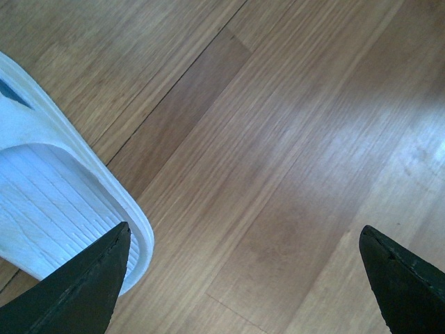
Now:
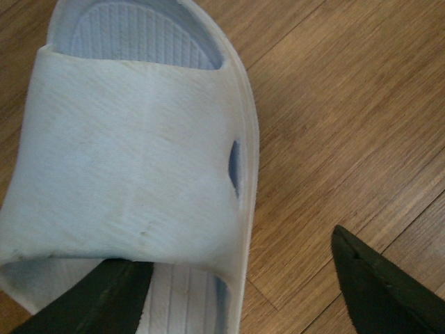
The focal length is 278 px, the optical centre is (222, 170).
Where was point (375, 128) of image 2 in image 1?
[129, 35]
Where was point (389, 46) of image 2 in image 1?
out of view
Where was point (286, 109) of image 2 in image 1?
[58, 22]
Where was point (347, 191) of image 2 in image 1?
[114, 80]
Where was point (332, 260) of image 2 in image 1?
[110, 127]
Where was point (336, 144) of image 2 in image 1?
[102, 47]
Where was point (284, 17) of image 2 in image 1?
out of view
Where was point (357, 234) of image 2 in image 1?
[126, 108]
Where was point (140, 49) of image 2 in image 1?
out of view
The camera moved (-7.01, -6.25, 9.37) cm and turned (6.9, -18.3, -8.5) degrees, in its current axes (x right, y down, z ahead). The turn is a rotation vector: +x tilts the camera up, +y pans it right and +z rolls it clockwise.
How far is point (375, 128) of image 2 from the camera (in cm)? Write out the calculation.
Same point in image 1: (129, 35)
Lens distortion: small
Without the rotation = (129, 35) rotated by (-6.9, 18.3, 8.5) degrees = (239, 74)
Parallax in x = 239 - 375 = -136 px
Pixels from centre = 239 - 222 = 17 px
Depth = (focal length · move right - pixels from centre · move ahead) / parallax = (278 · (-7.01) - 17 · 9.37) / (-136) = (-1948.78 - 159.29) / (-136) = -2108.07 / (-136) = 15.5 cm
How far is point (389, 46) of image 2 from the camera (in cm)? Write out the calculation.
Same point in image 1: out of view, so can't triangulate
Depth by eye ≈ 15.5 cm
